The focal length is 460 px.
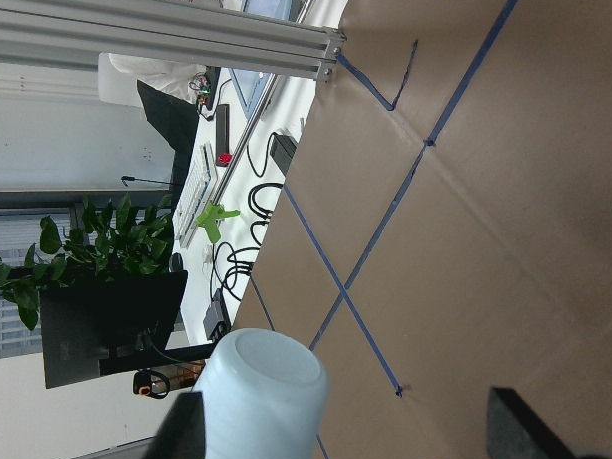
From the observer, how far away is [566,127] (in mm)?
367

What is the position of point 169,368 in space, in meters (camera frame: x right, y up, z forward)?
(-0.395, -0.403, 1.341)

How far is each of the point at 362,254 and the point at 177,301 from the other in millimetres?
707

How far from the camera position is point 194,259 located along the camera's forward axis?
1.529 metres

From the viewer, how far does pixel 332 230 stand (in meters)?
0.667

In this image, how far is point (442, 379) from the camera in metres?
0.497

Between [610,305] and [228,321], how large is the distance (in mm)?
1026

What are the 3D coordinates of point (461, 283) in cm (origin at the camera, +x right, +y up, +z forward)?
(15.7, -5.5, 46.8)

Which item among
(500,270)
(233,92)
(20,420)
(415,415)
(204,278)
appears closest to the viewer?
(500,270)

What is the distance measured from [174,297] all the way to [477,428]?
850 mm

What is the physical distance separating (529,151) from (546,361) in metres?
0.180

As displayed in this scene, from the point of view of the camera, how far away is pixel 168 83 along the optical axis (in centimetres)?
162.2

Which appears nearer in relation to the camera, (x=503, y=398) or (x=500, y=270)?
(x=503, y=398)

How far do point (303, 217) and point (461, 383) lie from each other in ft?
1.184

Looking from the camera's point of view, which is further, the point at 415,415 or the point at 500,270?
the point at 415,415

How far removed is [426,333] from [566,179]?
0.226m

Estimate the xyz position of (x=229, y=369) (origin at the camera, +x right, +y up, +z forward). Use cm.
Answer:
(-3.4, -6.2, 20.5)

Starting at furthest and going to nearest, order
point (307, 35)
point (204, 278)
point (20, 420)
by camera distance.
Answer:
1. point (20, 420)
2. point (204, 278)
3. point (307, 35)

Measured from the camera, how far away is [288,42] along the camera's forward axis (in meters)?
0.576

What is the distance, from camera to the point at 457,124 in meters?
0.461

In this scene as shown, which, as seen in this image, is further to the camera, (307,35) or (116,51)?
(307,35)

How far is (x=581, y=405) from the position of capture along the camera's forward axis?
36.7 cm

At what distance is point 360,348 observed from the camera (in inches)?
24.59
